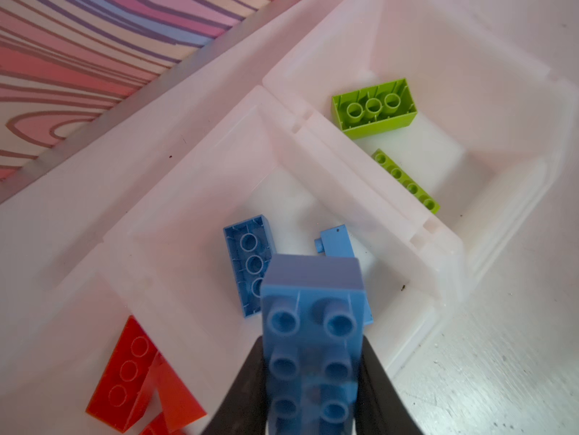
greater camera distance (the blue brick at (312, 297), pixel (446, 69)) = Pixel (446, 69)
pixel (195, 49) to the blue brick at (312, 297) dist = 302 mm
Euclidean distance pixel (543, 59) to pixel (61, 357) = 448 mm
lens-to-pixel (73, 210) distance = 241 mm
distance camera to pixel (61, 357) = 171 mm
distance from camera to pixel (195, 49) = 275 mm
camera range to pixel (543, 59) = 209 mm
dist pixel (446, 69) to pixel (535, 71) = 51 mm
